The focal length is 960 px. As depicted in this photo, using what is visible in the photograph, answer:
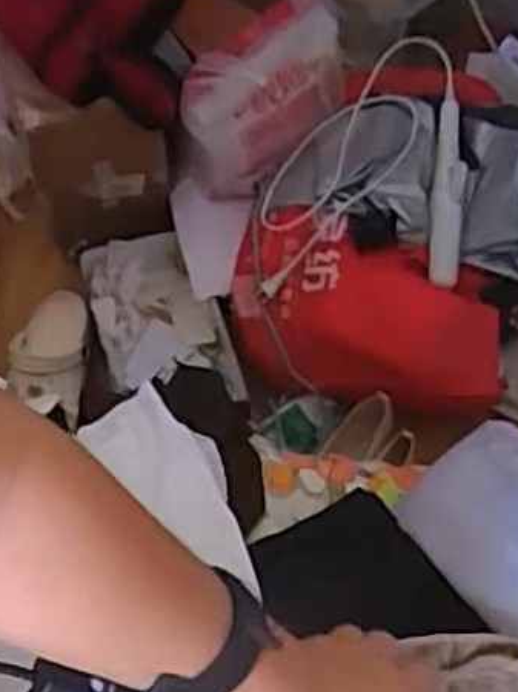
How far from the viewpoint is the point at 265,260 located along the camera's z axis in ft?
4.025

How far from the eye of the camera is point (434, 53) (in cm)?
129.5

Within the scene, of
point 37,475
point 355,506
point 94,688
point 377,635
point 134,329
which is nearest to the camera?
point 37,475

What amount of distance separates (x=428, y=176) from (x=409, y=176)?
23mm

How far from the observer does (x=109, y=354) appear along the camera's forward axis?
1.275 m

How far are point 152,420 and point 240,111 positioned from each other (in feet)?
2.154

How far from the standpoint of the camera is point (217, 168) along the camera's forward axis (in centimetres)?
128.3

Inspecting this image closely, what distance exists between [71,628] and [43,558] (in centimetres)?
3.8

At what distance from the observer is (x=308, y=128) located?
51.37 inches

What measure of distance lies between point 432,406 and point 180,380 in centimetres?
46.8

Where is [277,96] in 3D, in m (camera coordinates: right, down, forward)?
(0.023, -0.314, 1.248)

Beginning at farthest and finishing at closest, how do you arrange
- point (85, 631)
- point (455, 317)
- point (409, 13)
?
point (409, 13)
point (455, 317)
point (85, 631)

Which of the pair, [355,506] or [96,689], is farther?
[355,506]

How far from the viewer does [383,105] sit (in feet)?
4.159

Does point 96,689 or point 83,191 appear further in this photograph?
point 83,191

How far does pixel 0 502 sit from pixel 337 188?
3.139ft

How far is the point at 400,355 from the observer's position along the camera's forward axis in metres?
1.181

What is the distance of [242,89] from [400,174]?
0.721 ft

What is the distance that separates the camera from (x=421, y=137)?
1.222m

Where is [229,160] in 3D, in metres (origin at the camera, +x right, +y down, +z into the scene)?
(-0.039, -0.239, 1.275)

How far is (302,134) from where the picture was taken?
4.267 ft

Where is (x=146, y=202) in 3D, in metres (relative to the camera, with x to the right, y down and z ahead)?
(-0.153, -0.193, 1.319)

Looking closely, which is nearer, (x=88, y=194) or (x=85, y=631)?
(x=85, y=631)
